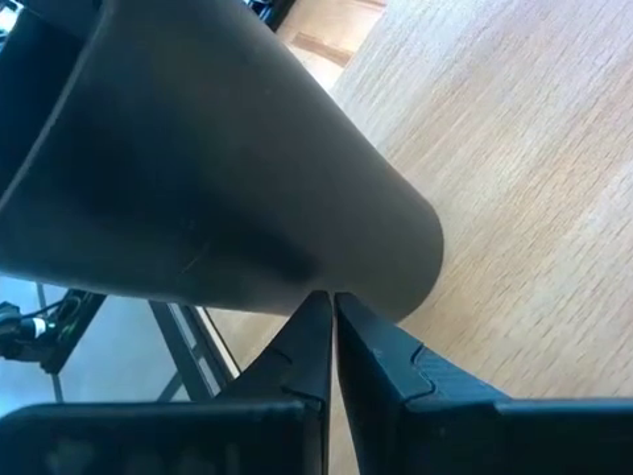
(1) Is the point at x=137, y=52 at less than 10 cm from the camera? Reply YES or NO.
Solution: YES
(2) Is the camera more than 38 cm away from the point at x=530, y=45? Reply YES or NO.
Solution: NO
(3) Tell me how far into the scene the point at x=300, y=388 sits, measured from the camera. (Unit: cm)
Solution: The estimated depth of the point at x=300, y=388 from the camera is 6.0 cm.
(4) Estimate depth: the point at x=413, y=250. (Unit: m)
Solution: The point at x=413, y=250 is at a depth of 0.132 m.
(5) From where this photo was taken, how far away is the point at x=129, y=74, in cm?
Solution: The estimated depth of the point at x=129, y=74 from the camera is 6.2 cm.
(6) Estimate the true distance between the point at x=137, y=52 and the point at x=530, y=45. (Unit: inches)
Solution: Going straight from the point at x=137, y=52 to the point at x=530, y=45 covers 5.6 in.
